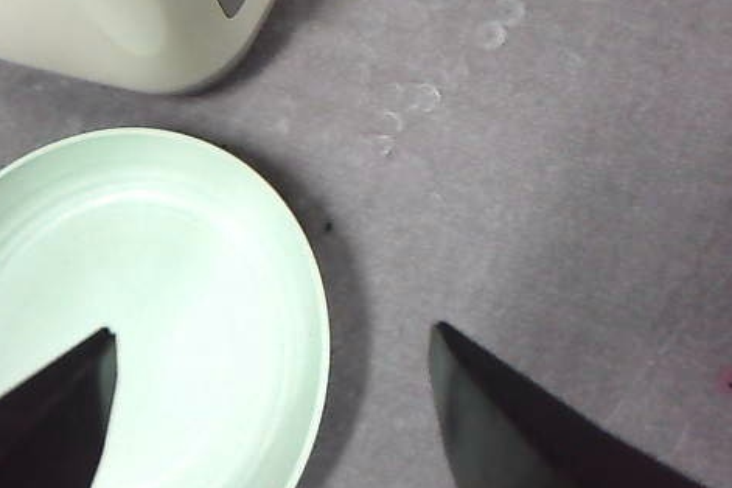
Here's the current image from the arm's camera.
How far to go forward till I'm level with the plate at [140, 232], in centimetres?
19.3 cm

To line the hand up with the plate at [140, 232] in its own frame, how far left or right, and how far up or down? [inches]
left: 2.4 in, then down: 2.7 in

